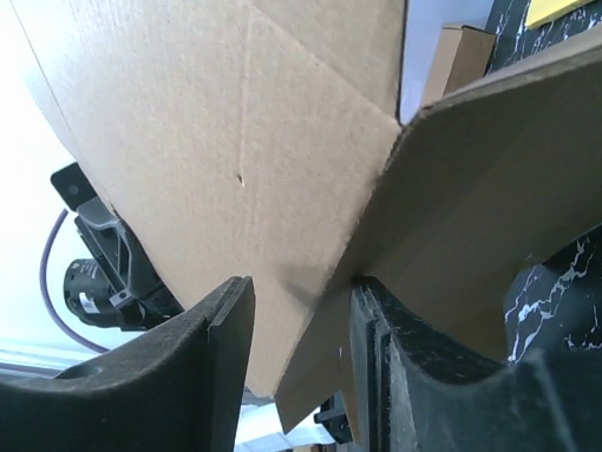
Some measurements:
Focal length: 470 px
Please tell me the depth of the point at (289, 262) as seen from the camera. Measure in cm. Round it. 17 centimeters
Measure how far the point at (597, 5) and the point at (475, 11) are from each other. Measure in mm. 295 millimeters
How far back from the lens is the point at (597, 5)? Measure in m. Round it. 0.42 meters
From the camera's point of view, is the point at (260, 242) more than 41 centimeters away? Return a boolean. false
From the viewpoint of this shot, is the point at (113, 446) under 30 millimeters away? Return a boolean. false
